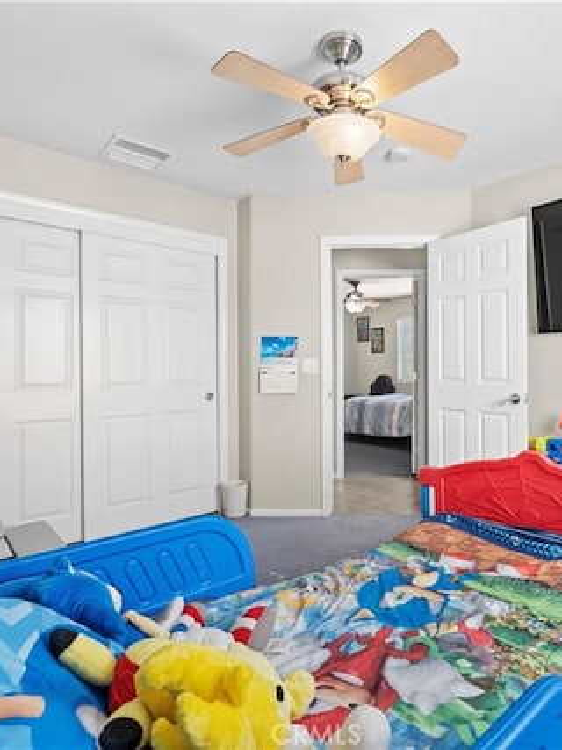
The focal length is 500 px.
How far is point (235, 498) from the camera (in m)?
3.773
